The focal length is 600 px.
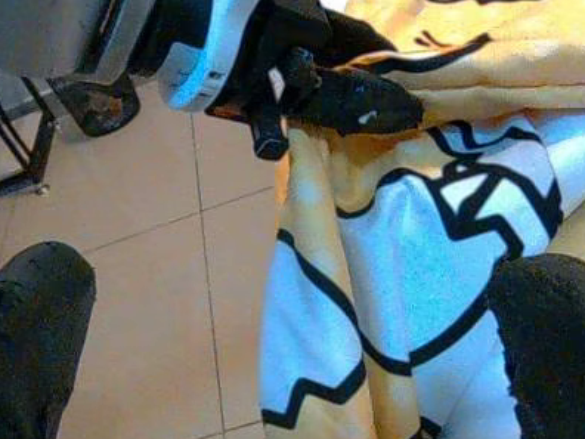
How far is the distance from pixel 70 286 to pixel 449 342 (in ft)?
0.60

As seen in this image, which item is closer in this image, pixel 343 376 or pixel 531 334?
pixel 531 334

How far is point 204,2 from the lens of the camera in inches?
8.38

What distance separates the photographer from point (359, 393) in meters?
0.23

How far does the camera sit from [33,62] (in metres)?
0.20

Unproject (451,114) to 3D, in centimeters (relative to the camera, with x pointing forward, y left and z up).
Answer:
(27.1, -7.0, 4.6)

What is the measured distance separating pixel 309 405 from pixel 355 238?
7.3 cm

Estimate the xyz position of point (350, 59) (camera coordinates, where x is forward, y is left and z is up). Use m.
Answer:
(0.261, -0.025, 0.069)

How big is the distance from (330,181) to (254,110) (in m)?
0.05

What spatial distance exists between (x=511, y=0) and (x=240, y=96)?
0.797 ft

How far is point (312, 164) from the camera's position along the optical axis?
0.25 metres

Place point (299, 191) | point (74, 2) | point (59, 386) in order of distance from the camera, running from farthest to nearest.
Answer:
1. point (299, 191)
2. point (74, 2)
3. point (59, 386)

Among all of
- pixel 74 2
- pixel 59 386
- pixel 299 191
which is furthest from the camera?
pixel 299 191

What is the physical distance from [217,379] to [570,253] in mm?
804

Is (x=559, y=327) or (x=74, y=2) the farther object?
(x=74, y=2)

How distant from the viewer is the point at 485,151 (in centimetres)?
26.5

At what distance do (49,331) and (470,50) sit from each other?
21.8 centimetres

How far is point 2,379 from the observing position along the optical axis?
67 millimetres

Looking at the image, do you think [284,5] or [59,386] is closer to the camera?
[59,386]

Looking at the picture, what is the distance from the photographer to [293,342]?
9.41 inches

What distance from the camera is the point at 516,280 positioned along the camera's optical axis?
0.316ft

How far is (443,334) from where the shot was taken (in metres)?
0.24

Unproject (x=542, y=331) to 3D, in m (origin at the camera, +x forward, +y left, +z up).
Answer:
(0.089, -0.036, -0.016)
